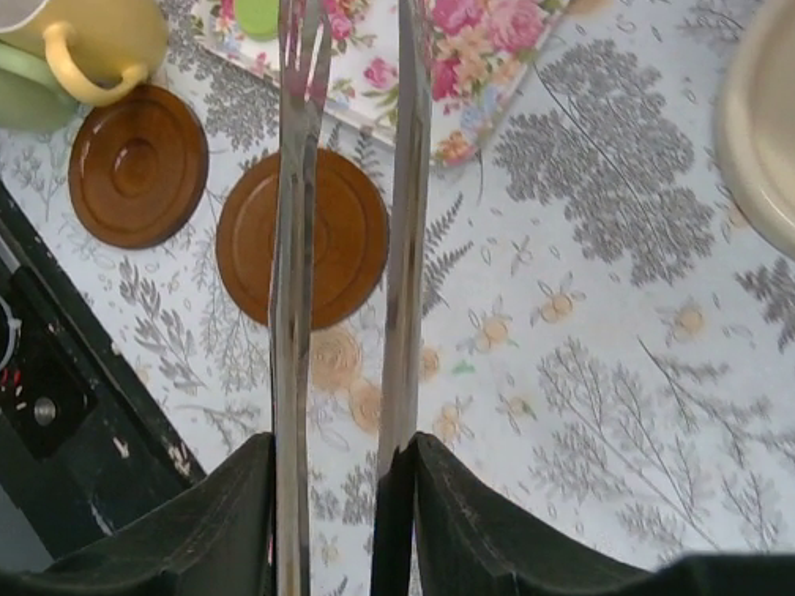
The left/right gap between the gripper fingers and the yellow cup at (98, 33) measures 14.5 cm to the left.
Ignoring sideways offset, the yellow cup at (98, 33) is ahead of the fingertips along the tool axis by 29.4 cm.
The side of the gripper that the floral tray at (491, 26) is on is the right.
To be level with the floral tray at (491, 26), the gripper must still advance 27.6 cm.
